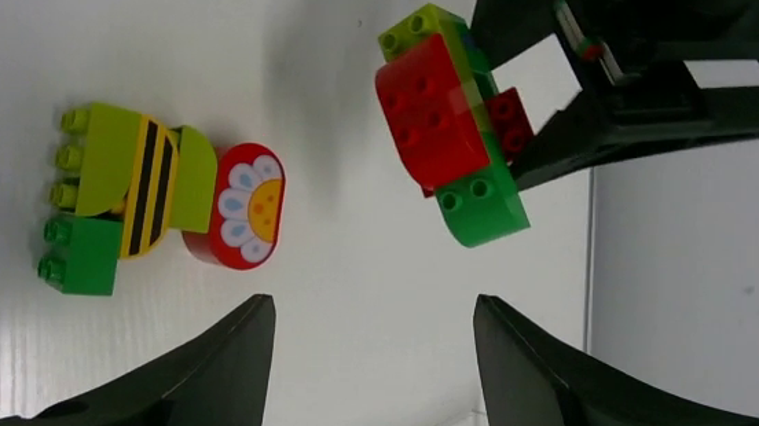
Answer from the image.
approach-axis distance from the jaw tips to the green brick at column 77, row 265 - 5.2 centimetres
sideways alignment to the red block at column 425, row 107 - right by 2.2 centimetres
sideways move to the green brick at column 77, row 265 - left by 12.0 centimetres
viewer distance to the red block at column 425, row 107 - 22.8 centimetres
